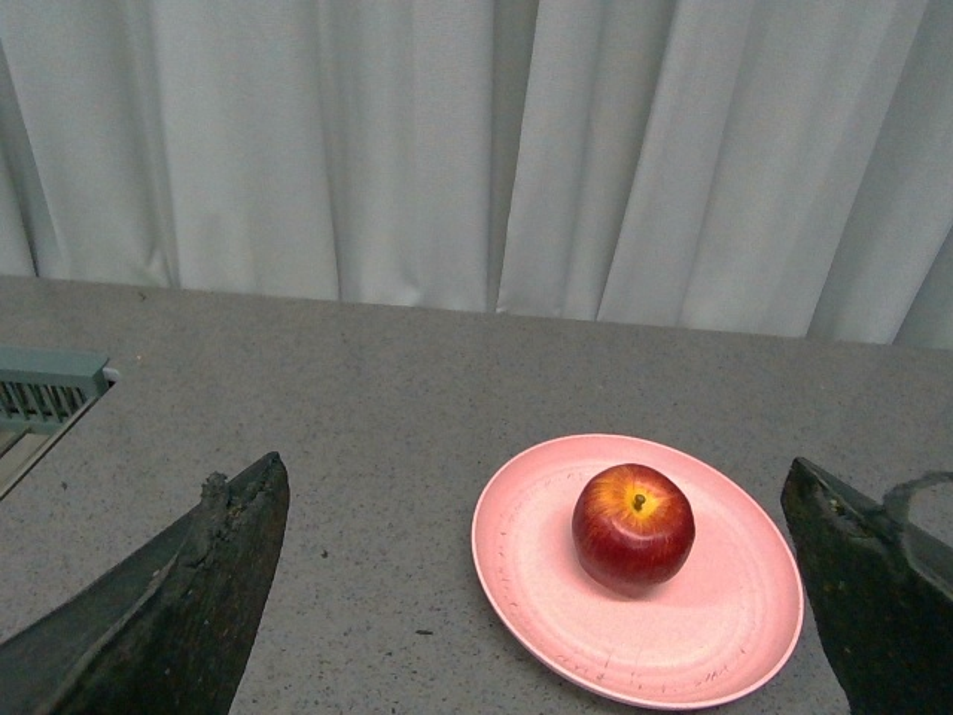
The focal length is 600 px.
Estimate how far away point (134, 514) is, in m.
0.451
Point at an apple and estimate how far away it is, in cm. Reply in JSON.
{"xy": [633, 520], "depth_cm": 37.7}
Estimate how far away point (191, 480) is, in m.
0.483
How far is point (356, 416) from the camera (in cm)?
56.5
